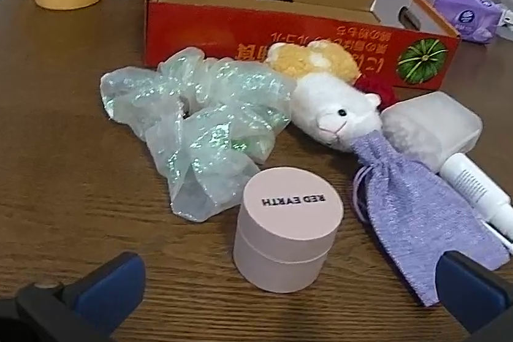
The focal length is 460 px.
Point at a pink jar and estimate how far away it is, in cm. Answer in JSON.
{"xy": [287, 238], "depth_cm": 22.9}
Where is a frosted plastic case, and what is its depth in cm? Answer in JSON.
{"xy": [437, 124], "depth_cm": 37.2}
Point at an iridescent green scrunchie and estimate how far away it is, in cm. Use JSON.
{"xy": [204, 118], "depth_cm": 30.1}
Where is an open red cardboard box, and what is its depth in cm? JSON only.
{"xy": [198, 26], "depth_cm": 40.8}
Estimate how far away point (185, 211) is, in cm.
28.3
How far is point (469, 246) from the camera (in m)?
0.310
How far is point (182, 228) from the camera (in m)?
0.284
